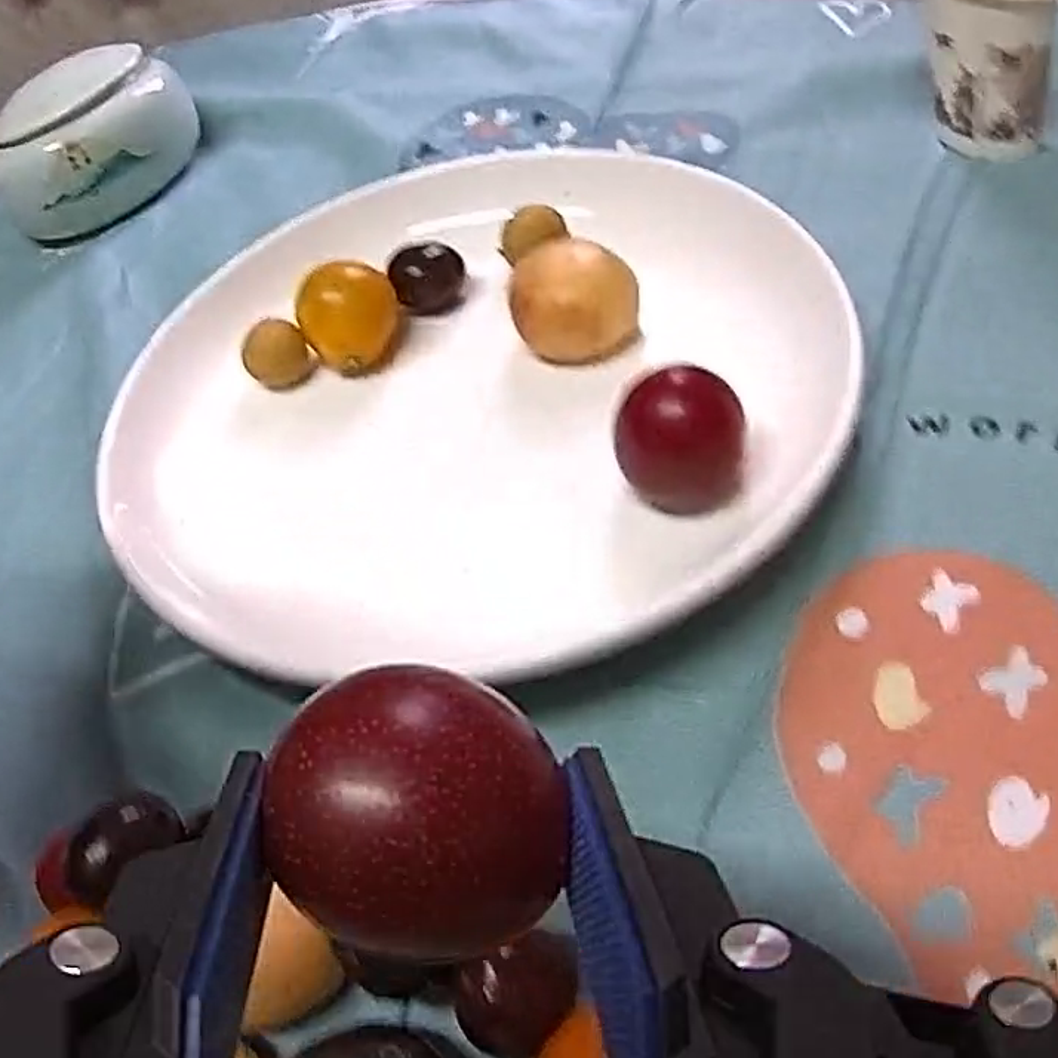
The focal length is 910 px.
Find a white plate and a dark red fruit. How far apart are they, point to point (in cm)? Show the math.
White plate: at (448, 510), depth ≈ 28.3 cm
Dark red fruit: at (415, 805), depth ≈ 9.6 cm
Gap across the image ≈ 4.0 cm
Depth gap = 28.3 − 9.6 = 18.7 cm
Distance = √(gap across the image² + depth gap²) = √(4.0² + 18.7²) = 19.1 cm
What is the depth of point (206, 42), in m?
0.66
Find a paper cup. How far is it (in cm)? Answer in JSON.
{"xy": [992, 15], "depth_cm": 27.2}
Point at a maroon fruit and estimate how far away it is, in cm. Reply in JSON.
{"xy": [513, 992], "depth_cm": 17.5}
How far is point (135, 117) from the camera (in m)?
0.46
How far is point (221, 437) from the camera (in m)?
0.33
